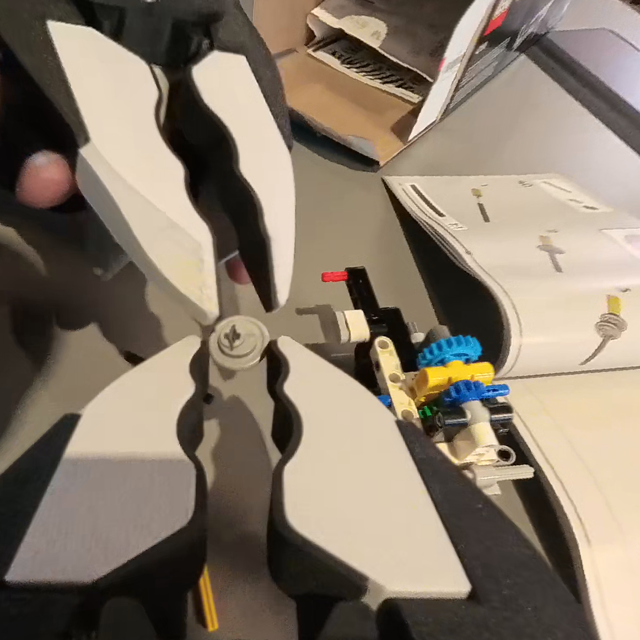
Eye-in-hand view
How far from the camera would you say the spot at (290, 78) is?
0.379m or so.

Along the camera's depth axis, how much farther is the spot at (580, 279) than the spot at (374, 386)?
Roughly 0.037m.

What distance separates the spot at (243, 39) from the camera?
0.171m or so.

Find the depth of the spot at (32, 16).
Looks like 0.120m.

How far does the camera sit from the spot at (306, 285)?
Close to 0.253m.

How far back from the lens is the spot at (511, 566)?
Maybe 0.069m.

